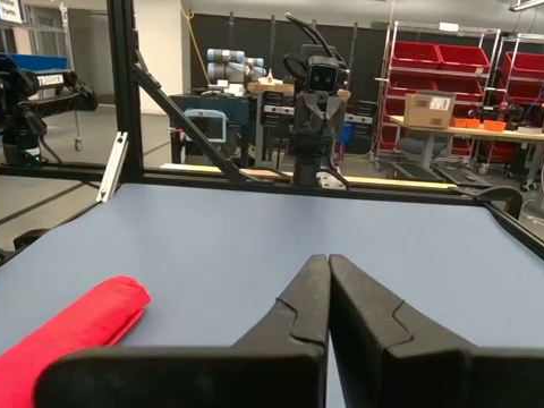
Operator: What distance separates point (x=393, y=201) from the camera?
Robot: ~29.1 inches.
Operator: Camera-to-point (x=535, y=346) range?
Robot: ~13.8 inches.
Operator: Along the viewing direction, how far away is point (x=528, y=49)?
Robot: ~173.9 inches.
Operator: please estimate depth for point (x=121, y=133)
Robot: ~29.7 inches.
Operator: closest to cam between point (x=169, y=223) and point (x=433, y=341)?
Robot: Point (x=433, y=341).
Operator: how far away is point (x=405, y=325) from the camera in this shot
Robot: ~2.5 inches.
